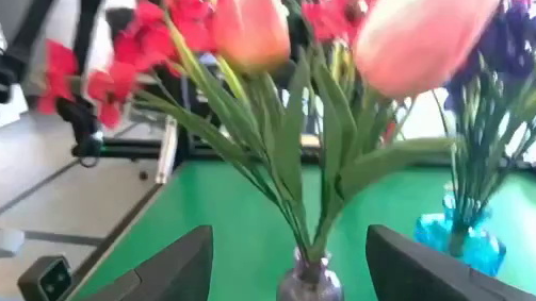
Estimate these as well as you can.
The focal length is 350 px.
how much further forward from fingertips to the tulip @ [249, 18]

Approx. 7.6 cm.

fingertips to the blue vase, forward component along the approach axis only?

That'd be 20.5 cm.

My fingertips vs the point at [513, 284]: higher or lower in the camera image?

The fingertips are higher in the camera image.

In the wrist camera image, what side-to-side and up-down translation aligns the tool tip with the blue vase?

Adjust 19.6 cm to the right and 12.1 cm down.

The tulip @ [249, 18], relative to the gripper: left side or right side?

Left, as far as I can tell.

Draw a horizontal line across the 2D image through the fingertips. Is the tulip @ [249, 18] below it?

No.

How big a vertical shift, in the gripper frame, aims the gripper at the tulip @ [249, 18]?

7.2 cm up in the tool frame.

